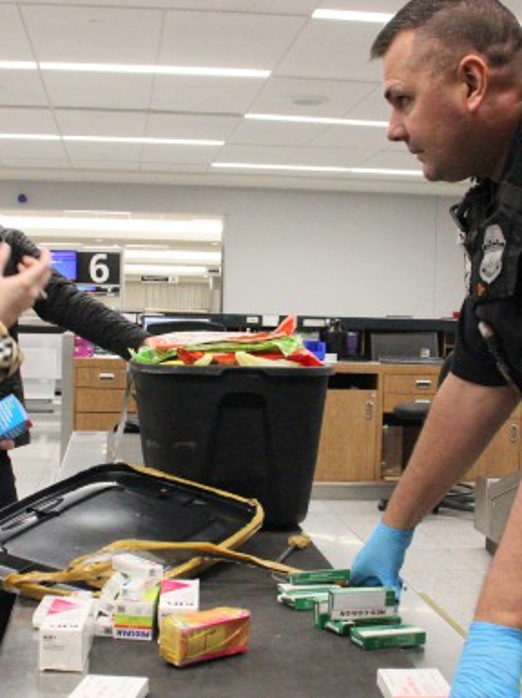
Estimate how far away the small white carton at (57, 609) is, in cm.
107.4
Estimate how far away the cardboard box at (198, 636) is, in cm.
100.1
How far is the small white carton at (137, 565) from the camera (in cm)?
120.0
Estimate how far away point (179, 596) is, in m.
1.12
